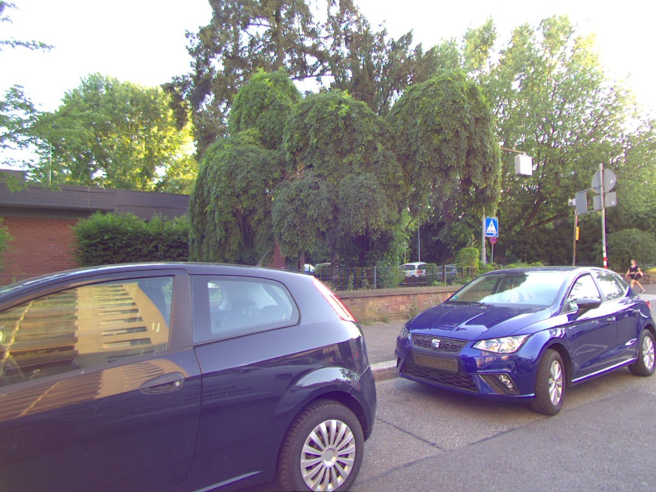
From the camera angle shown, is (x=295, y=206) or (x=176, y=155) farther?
(x=176, y=155)

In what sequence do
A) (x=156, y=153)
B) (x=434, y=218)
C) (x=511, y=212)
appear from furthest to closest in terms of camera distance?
(x=156, y=153) > (x=434, y=218) > (x=511, y=212)

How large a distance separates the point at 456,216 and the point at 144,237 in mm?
31142

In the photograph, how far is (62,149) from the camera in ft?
142

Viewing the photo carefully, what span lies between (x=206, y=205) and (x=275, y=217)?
2302 millimetres

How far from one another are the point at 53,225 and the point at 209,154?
8.12 meters

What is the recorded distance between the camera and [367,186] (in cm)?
865

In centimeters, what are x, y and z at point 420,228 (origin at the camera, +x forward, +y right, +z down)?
(4177, 948, -177)

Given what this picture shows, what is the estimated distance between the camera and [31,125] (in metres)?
8.86

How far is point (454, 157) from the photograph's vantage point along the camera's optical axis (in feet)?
29.4

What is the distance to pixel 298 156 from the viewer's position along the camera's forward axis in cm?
959

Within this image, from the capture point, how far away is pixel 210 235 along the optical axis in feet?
32.8

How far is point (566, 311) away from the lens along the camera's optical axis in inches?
174

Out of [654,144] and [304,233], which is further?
[654,144]

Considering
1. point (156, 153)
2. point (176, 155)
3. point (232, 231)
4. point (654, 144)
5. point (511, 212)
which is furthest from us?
point (176, 155)

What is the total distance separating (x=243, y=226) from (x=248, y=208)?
137 centimetres

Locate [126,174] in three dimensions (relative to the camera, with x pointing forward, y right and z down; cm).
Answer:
(4096, -2072, -704)

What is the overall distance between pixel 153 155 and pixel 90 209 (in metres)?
30.3

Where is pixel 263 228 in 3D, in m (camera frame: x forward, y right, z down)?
(9.54, -1.53, -0.40)

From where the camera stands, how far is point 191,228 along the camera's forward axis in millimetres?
10648

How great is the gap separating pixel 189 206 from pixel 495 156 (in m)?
7.58

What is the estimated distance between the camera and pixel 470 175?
29.8 ft
